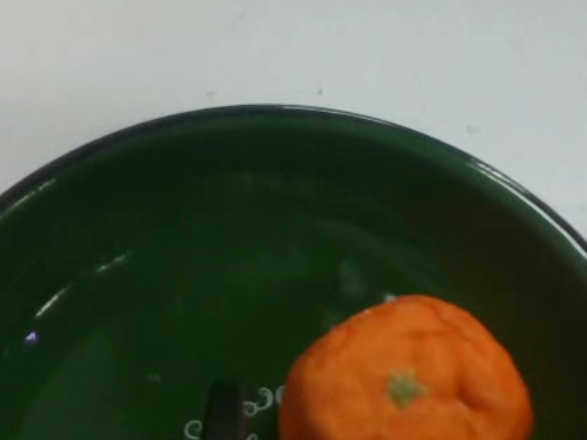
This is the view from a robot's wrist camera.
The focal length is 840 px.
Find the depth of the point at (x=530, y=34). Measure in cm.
Estimated at 29.7 centimetres.
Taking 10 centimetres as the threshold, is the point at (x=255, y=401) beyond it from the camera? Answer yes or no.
Yes.
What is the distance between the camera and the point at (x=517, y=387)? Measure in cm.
Depth: 21.8 centimetres.
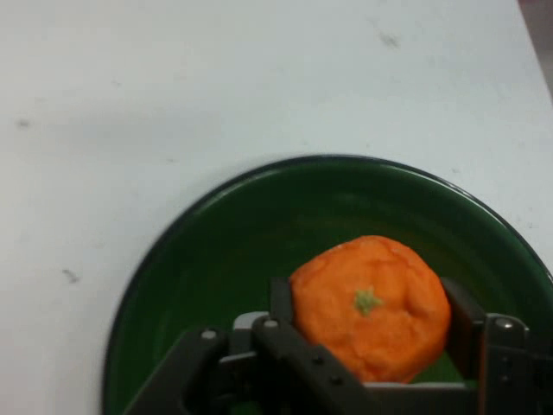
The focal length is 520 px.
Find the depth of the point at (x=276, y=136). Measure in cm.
Estimated at 31.4 centimetres.
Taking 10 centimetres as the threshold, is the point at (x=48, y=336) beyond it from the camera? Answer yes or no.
Yes.
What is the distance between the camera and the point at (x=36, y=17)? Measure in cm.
Depth: 34.1 centimetres.
